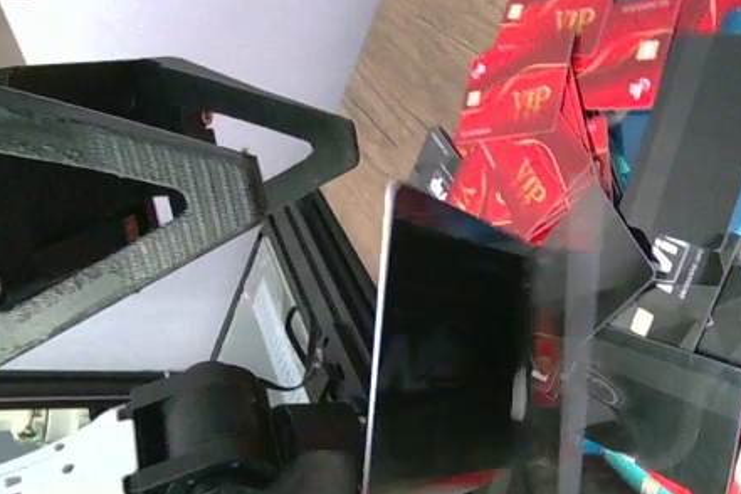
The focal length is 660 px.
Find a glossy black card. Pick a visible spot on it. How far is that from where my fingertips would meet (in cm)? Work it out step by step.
Where the fingertips would meet: pixel (459, 490), depth ≈ 9.5 cm
Glossy black card: pixel (666, 404), depth ≈ 27.0 cm
Forward = object depth - fingertip depth = 27.0 - 9.5 = 17.5 cm
Right of the fingertips ≈ 8.8 cm
Down from the fingertips ≈ 2.8 cm
Straight-line distance = sqrt(forward^2 + right^2 + down^2) = sqrt(17.5^2 + 8.8^2 + 2.8^2) = 19.8 cm
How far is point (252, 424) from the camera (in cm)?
38.4
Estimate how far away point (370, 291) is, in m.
0.488
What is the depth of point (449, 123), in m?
0.429
